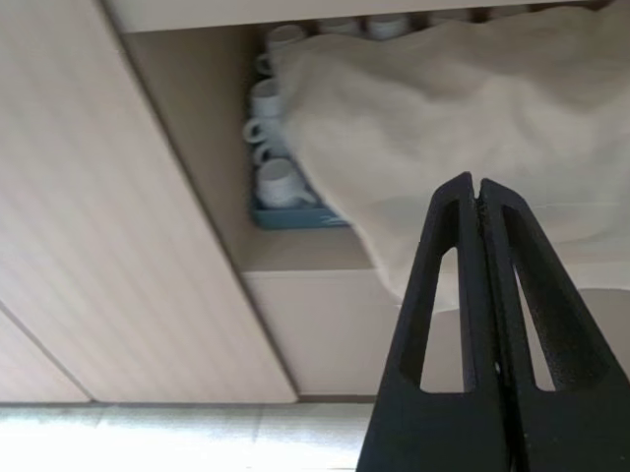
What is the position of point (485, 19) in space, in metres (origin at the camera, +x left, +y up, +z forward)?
(-0.244, 0.311, 0.884)

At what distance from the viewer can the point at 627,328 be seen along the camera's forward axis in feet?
3.027

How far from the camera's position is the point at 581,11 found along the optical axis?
85.4 centimetres

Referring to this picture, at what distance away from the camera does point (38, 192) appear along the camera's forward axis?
883 mm

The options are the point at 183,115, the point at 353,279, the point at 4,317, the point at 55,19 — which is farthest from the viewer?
the point at 4,317

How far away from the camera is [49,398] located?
134.7 centimetres

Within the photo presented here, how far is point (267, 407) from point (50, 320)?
16.05 inches

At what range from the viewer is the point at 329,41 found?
3.045 feet

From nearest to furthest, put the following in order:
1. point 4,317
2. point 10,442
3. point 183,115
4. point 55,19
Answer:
point 55,19 → point 183,115 → point 4,317 → point 10,442

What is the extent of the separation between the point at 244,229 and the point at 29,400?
26.74 inches

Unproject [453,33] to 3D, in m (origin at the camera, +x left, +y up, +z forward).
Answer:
(-0.195, 0.285, 0.875)

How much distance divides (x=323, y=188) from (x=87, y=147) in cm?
29.5

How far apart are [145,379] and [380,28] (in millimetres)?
747

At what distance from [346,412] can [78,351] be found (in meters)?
0.477

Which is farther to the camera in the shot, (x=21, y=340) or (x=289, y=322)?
(x=21, y=340)

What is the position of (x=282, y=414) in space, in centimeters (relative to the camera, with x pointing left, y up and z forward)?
(5.6, -33.4, 124.1)

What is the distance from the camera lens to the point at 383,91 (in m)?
0.873

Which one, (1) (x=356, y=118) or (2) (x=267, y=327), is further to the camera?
(2) (x=267, y=327)

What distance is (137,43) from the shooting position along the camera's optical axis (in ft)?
2.334

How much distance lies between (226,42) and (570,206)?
1.736 feet

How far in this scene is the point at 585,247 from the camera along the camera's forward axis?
0.824 meters

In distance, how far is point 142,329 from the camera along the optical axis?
1096 millimetres

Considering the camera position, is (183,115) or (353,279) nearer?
(183,115)
